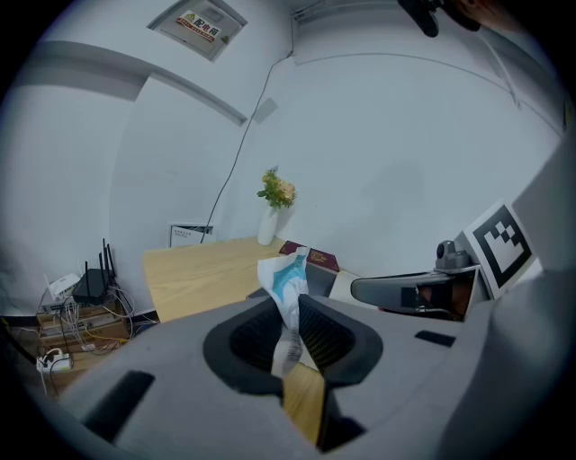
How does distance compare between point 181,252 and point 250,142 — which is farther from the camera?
point 250,142

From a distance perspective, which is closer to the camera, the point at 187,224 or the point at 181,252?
the point at 181,252

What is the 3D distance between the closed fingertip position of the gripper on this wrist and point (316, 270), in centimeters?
30.0

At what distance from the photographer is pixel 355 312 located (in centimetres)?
7.1

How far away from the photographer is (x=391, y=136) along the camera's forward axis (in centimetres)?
45.4

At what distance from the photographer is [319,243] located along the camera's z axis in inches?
24.87

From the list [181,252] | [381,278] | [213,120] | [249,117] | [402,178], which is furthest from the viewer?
[249,117]

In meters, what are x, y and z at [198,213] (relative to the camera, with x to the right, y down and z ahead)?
(-0.582, -0.105, 0.791)

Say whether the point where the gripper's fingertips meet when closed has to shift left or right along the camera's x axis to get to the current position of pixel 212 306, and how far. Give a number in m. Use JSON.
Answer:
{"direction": "left", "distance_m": 0.157}

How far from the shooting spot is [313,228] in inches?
25.50

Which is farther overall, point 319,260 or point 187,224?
point 187,224

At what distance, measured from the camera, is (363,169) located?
52.9 cm

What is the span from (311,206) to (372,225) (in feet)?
0.952

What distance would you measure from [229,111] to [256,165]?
16.47 inches

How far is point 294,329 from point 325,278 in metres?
0.301

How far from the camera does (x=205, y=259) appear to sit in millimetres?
375

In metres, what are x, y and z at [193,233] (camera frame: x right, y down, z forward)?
(-0.568, 0.022, 0.728)

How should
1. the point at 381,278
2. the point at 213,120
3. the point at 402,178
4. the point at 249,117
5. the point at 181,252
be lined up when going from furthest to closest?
1. the point at 249,117
2. the point at 213,120
3. the point at 402,178
4. the point at 181,252
5. the point at 381,278

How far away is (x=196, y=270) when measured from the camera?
0.313 m

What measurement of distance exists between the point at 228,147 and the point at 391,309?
3.481 ft

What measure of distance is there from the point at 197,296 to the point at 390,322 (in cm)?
31.9

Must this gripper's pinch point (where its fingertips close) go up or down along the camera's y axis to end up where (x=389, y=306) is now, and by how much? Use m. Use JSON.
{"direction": "down", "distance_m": 0.026}

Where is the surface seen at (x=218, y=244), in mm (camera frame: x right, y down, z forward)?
(-267, 59, 487)

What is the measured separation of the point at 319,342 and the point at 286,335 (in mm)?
36

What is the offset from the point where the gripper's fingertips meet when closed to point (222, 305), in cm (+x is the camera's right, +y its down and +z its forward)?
(-14.2, 10.3, 13.3)

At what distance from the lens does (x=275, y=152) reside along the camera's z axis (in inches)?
30.11

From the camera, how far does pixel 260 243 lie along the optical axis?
589 mm
